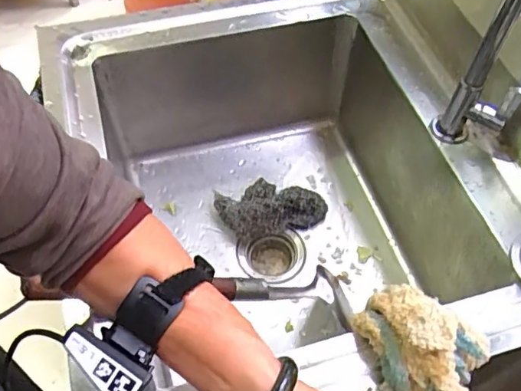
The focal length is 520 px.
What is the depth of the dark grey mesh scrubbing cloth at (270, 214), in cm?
88.8
